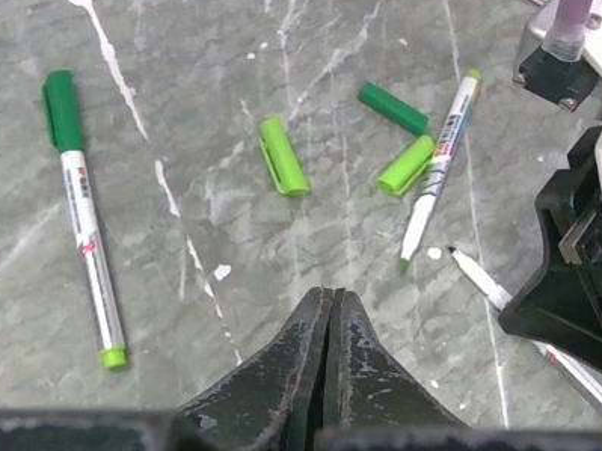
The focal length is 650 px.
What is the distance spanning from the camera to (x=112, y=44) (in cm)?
34.1

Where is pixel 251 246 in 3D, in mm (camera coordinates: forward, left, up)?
(323, 24, -10)

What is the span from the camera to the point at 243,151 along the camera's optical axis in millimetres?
338

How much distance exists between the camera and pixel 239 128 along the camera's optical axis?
342 mm

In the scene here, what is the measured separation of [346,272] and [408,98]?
11.3 centimetres

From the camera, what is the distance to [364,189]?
0.347 m

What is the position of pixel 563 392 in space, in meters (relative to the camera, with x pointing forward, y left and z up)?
(0.335, -0.140, -0.089)

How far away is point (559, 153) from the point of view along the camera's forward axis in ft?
1.269

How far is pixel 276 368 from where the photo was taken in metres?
0.095

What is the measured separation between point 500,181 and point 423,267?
0.248 feet

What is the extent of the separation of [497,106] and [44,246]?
0.261m

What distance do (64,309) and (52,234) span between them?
0.035 metres

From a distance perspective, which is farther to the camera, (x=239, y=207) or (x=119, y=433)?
(x=239, y=207)

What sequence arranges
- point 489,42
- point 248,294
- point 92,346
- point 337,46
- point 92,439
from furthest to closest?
point 489,42
point 337,46
point 248,294
point 92,346
point 92,439

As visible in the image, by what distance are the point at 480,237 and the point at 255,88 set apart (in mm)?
147

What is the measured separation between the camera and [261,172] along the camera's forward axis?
337 millimetres

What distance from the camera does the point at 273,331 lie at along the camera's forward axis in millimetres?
312

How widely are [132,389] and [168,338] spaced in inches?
1.04

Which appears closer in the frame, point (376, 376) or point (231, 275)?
point (376, 376)

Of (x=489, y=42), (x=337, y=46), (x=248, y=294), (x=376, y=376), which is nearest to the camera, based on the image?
(x=376, y=376)

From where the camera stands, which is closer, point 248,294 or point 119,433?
point 119,433

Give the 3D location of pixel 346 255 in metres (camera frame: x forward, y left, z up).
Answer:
(0.333, -0.024, -0.015)

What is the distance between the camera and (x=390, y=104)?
358mm
